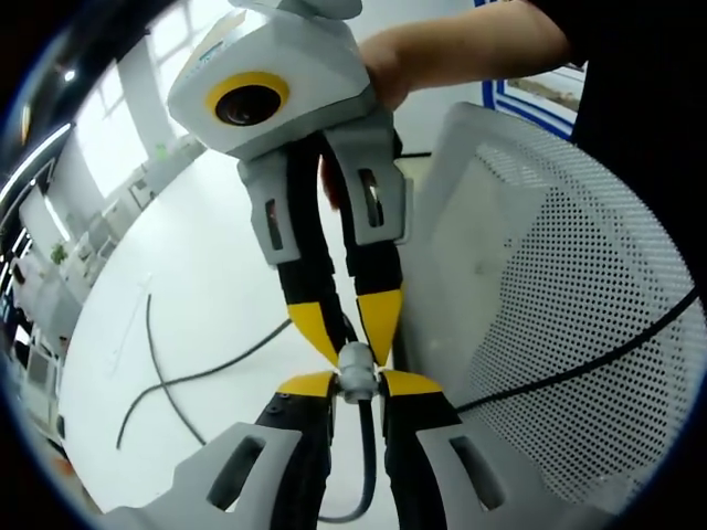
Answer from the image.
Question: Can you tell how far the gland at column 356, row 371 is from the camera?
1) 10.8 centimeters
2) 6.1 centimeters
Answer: 1) 10.8 centimeters

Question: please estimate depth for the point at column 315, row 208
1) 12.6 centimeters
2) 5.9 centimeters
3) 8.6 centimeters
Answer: 1) 12.6 centimeters

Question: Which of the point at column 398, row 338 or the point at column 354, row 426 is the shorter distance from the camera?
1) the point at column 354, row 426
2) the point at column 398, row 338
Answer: 1) the point at column 354, row 426

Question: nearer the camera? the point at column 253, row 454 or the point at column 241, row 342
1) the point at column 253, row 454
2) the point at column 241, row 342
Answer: 1) the point at column 253, row 454

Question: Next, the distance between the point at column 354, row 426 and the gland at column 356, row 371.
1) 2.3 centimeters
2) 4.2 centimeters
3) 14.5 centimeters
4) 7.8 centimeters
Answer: 3) 14.5 centimeters

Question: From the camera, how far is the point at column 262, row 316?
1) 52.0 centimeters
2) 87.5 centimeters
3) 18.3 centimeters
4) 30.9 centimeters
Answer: 4) 30.9 centimeters

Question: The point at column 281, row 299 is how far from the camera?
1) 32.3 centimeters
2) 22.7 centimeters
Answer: 1) 32.3 centimeters

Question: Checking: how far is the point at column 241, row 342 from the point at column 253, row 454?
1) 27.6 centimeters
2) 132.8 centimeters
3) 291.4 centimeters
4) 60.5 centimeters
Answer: 1) 27.6 centimeters

